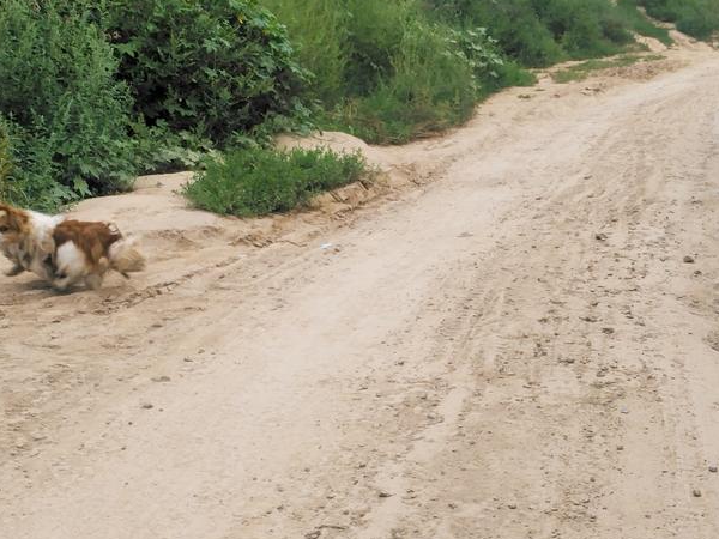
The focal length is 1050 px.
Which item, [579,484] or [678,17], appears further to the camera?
[678,17]

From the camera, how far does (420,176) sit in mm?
11405

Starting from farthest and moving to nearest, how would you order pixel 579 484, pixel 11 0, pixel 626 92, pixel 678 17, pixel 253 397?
pixel 678 17, pixel 626 92, pixel 11 0, pixel 253 397, pixel 579 484

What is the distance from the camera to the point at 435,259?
8.15 metres

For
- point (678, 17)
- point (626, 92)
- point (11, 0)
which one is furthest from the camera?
point (678, 17)

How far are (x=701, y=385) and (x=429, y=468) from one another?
1.80 meters

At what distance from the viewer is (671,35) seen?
2648 cm

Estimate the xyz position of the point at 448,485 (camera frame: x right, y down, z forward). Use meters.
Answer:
(0.39, 0.95, 4.63)

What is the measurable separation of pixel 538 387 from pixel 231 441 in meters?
1.70

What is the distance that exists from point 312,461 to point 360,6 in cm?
1141

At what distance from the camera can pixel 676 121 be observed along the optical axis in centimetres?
1403

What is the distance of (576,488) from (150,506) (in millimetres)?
1851

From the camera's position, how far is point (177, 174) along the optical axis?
1043 centimetres

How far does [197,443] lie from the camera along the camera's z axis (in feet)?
16.6

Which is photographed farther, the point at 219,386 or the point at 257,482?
the point at 219,386

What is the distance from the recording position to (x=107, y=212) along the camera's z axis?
8794 mm

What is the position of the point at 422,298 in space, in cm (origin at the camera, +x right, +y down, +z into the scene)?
(43, 20, 719)

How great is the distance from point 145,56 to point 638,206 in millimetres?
5410

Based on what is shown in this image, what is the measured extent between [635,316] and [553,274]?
103 centimetres

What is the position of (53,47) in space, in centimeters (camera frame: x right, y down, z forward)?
(-285, -207, 963)

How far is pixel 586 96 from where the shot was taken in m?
16.7

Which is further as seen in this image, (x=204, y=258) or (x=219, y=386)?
(x=204, y=258)

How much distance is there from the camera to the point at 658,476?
15.5 feet
